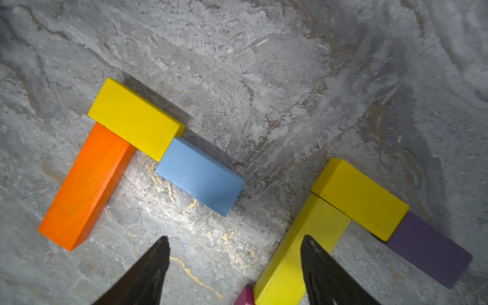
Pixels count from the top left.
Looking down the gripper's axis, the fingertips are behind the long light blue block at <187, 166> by 4.2 cm.
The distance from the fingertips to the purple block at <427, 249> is 14.4 cm.
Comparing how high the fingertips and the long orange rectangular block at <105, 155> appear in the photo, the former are lower.
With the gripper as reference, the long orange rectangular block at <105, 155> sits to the left.
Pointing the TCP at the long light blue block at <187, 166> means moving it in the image up.
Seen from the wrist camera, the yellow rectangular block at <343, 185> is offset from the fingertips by 7.6 cm right.
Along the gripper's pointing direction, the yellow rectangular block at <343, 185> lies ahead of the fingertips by 3.7 cm.
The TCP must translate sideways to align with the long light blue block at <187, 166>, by 3.6 cm left.
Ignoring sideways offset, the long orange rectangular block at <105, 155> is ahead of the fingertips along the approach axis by 4.6 cm.
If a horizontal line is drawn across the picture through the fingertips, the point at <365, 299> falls below it.
